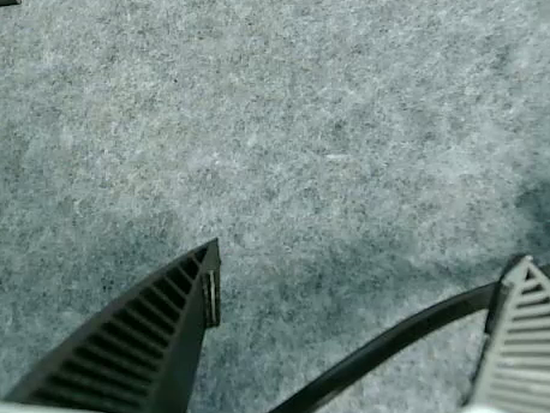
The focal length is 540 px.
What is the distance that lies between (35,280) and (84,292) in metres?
0.018

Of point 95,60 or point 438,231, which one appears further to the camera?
point 95,60

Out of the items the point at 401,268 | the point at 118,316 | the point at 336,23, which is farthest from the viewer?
the point at 336,23

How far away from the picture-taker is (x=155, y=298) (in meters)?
0.105

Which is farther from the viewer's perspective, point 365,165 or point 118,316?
point 365,165

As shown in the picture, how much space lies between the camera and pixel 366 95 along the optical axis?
0.165 m

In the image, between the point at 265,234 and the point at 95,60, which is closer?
the point at 265,234

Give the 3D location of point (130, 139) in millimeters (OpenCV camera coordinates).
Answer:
(-48, -22, 175)

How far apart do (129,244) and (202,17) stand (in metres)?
0.081

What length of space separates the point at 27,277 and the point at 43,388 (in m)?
0.102

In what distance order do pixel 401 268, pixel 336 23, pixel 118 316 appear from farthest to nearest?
pixel 336 23 → pixel 401 268 → pixel 118 316

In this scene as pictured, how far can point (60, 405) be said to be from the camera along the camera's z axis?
0.256 ft

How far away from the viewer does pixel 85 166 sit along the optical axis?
17.6cm

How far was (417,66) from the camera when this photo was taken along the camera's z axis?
0.540 feet

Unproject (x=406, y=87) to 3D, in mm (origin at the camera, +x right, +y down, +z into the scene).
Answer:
(39, -36, 163)

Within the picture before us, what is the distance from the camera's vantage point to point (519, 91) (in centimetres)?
15.7

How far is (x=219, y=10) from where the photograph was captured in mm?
182

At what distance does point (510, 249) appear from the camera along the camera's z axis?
0.485ft

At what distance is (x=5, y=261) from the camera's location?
0.172 metres

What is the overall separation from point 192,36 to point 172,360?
12.2 centimetres

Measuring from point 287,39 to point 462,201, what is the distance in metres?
0.074

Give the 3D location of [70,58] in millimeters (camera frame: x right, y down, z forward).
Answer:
(-73, -53, 188)

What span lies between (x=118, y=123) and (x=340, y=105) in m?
0.074
